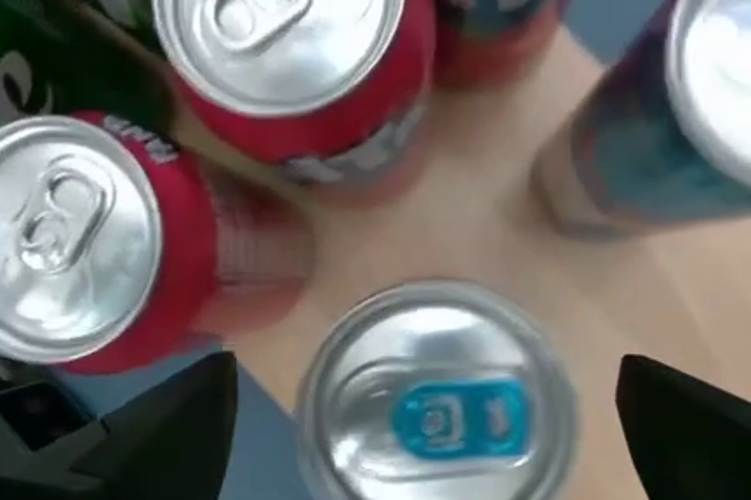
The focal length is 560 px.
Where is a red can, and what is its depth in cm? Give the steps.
Position in the image: (115, 256)
Edges: (61, 363), (171, 142)
Apparent size = √((171 - 61)² + (363 - 142)²) = 247 px
Physical size ≈ 5.6 cm
Distance = focal length · physical size / apparent size = 560 · 5.6 / 247 = 12.7 cm
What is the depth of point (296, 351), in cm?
23.8
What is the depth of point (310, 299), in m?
0.237
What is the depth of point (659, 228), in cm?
15.4
